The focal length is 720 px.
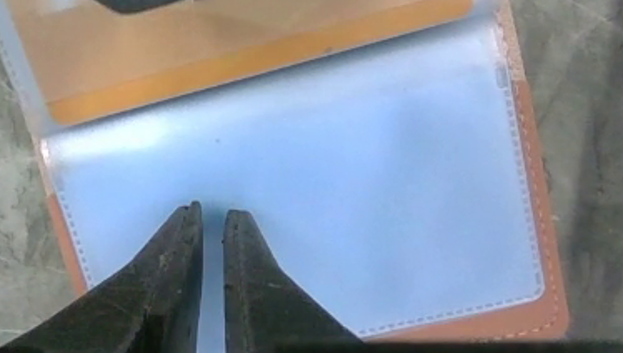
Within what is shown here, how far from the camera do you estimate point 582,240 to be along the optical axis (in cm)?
16.9

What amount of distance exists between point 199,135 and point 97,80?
23 mm

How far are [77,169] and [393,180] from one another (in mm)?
66

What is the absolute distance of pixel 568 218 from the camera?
0.167m

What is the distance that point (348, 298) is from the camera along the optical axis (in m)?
0.158

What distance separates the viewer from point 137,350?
7.6 cm

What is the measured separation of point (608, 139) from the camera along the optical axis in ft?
0.535

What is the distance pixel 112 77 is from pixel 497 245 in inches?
3.45

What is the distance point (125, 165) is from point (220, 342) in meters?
0.043

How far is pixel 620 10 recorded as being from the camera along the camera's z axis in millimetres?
156

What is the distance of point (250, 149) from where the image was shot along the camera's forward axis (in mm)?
147

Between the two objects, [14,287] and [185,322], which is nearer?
[185,322]

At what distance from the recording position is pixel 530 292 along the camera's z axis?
0.164 meters

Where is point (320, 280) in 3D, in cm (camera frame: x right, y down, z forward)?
(0.1, 2.2, 15.6)

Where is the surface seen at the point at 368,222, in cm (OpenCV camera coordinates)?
(1.1, 0.9, 15.4)

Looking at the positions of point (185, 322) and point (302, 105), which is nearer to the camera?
point (185, 322)

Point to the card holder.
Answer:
(538, 312)

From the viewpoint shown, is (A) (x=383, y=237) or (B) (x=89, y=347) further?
(A) (x=383, y=237)
